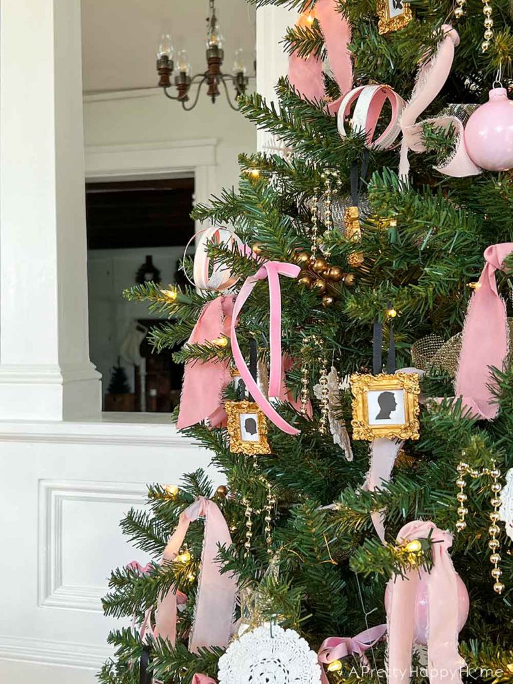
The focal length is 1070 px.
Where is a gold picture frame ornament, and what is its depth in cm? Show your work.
Position in the image: (387, 387)
Edges: (352, 407), (419, 405)
Apparent span = √((419 − 352)² + (407 − 405)²) = 67 px
Physical span ≈ 6.6 cm
Depth = focal length × physical span / apparent span = 1070 × 6.6 / 67 = 105.4 cm
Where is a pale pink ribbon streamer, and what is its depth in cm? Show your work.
Position in the image: (275, 338)
Edges: (265, 262), (282, 431)
Apparent span = √((282 − 265)² + (431 − 262)²) = 170 px
Physical span ≈ 17.9 cm
Depth = focal length × physical span / apparent span = 1070 × 17.9 / 170 = 112.7 cm
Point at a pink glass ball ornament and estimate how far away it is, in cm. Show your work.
Position in the image: (425, 607)
Edges: (387, 610), (469, 605)
Apparent span = √((469 − 387)² + (610 − 605)²) = 82 px
Physical span ≈ 8.3 cm
Depth = focal length × physical span / apparent span = 1070 × 8.3 / 82 = 108.3 cm
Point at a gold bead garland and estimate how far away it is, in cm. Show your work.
Position in the image: (493, 514)
Edges: (463, 461), (501, 592)
Apparent span = √((501 − 463)² + (592 − 461)²) = 136 px
Physical span ≈ 12.9 cm
Depth = focal length × physical span / apparent span = 1070 × 12.9 / 136 = 101.5 cm
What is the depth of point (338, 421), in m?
1.20
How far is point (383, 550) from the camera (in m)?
0.96
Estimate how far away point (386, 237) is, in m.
1.12
